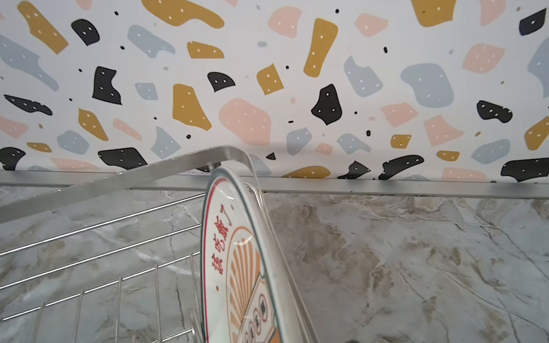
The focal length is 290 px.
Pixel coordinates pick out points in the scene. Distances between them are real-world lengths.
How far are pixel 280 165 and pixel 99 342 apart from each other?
0.786ft

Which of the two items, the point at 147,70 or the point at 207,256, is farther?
the point at 147,70

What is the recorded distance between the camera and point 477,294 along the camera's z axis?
9.33 inches

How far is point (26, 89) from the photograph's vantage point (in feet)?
1.143

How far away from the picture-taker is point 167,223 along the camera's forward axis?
1.077 feet

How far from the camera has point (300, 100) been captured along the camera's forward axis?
0.311 m

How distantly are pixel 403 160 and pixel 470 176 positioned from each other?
0.090 meters

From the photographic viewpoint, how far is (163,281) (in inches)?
11.13

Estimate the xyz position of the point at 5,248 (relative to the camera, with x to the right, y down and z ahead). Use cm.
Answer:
(-27.4, 7.6, 33.0)

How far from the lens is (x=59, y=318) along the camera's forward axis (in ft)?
0.889

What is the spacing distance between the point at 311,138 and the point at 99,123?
0.247 m

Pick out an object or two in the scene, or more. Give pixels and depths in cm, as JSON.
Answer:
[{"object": "sunburst plate", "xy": [237, 275], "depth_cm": 15.8}]

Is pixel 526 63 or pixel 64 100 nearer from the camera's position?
pixel 526 63

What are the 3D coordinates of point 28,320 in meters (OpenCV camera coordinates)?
(-0.213, 0.124, 0.274)

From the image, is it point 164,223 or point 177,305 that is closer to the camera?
point 177,305

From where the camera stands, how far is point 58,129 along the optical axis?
38.2 cm

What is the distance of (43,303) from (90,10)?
247mm

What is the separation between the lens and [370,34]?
0.841ft
